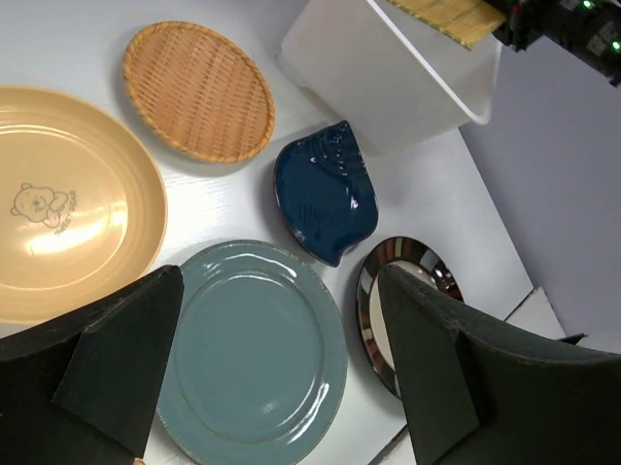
Suppose the left side of the image were blacked out. Would the part of the yellow plate located at [63, 192] be hidden?
Options: no | yes
=> yes
To centre the yellow plate located at [63, 192], which direction would be productive to pan, right or left?
Options: left | right
=> left
